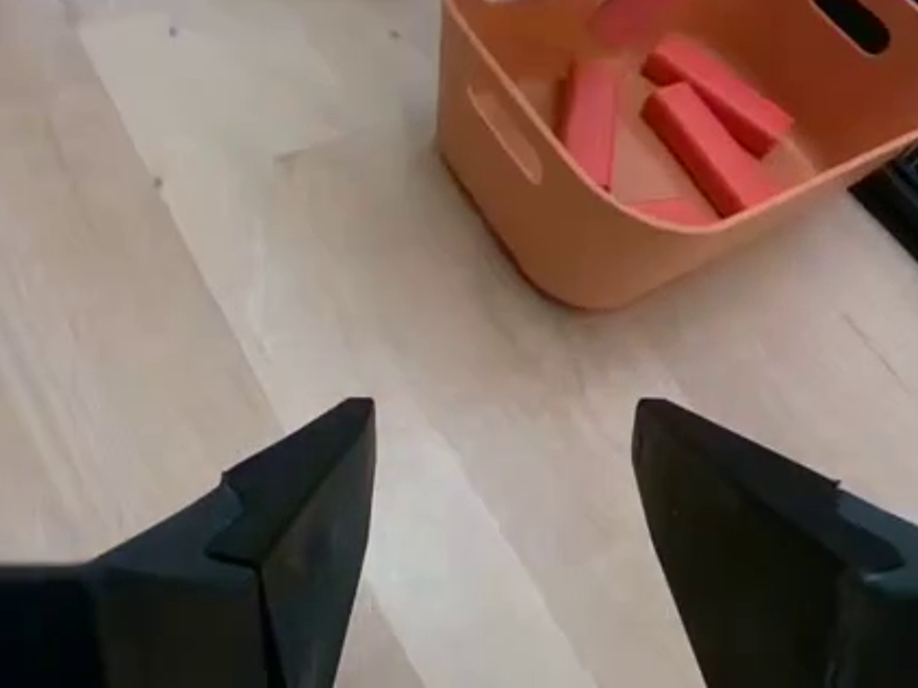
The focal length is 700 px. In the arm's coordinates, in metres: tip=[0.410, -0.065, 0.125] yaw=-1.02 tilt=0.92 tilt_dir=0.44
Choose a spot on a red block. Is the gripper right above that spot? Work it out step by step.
Red block: pixel (723, 168)
Spot straight below the gripper: (422, 576)
Error right in the image: about 0.134 m
Error up in the image: about 0.177 m
Image right, in the arm's axes = (cos(yaw), sin(yaw)) = (cos(-1.02), sin(-1.02)) = (0.523, -0.852)
Image up, in the arm's axes = (-sin(yaw), cos(yaw)) = (0.852, 0.523)
Move = error right * image right + error up * image up = 0.134 * (0.523, -0.852) + 0.177 * (0.852, 0.523) = (0.221, -0.022) m
Target = tip + move = (0.410, -0.065) + (0.221, -0.022) = (0.631, -0.087) m
Length of the move = sqrt(0.221^2 + (-0.022)^2) = 0.222 m
Lined up (within 0.02 m)? 0.222 >= 0.02, so no
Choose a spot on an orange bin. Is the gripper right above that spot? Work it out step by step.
Orange bin: pixel (886, 87)
Spot straight below the gripper: (422, 576)
Error right in the image: about 0.202 m
Error up in the image: about 0.203 m
Image right, in the arm's axes = (cos(yaw), sin(yaw)) = (cos(-1.02), sin(-1.02)) = (0.523, -0.852)
Image up, in the arm's axes = (-sin(yaw), cos(yaw)) = (0.852, 0.523)
Move = error right * image right + error up * image up = 0.202 * (0.523, -0.852) + 0.203 * (0.852, 0.523) = (0.279, -0.066) m
Target = tip + move = (0.410, -0.065) + (0.279, -0.066) = (0.689, -0.131) m
Length of the move = sqrt(0.279^2 + (-0.066)^2) = 0.287 m
Lined up (within 0.02 m)? 0.287 >= 0.02, so no
